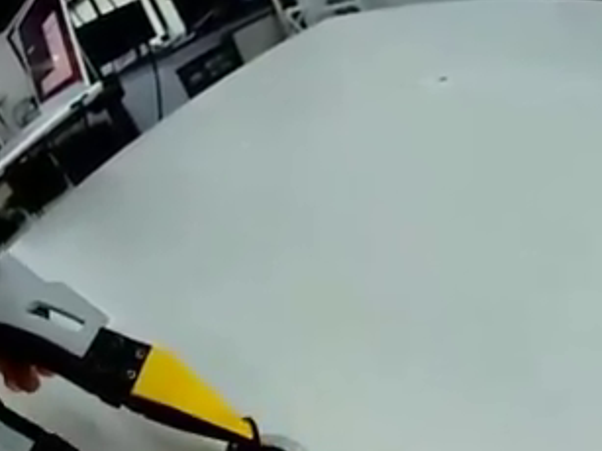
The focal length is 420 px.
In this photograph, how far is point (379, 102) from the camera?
424 millimetres

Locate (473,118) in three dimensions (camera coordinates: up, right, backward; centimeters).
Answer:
(9.6, 15.3, -33.7)

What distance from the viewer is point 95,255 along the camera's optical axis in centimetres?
35.9

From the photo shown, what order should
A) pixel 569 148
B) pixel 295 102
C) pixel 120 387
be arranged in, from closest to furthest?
pixel 120 387, pixel 569 148, pixel 295 102

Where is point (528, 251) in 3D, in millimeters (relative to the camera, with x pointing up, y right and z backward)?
(-12, 124, -201)

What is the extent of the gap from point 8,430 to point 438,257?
217mm

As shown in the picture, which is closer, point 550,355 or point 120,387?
point 120,387

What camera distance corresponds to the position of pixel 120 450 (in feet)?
0.57

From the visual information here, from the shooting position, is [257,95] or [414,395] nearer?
[414,395]

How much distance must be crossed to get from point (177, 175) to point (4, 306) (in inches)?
12.73

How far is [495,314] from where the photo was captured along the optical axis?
0.583 ft

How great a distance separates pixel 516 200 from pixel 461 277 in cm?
7.5

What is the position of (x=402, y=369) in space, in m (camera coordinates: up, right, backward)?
(-0.063, 0.046, -0.172)

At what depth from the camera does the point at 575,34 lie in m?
0.47

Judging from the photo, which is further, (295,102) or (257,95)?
(257,95)

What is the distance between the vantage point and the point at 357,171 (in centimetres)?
32.1

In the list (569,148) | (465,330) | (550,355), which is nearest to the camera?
(550,355)

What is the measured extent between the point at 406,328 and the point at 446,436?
59 mm

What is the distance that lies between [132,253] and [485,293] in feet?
0.91

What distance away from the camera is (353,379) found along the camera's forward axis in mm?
176

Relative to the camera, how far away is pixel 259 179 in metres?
0.36

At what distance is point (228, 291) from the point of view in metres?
0.25

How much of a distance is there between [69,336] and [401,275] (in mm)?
165
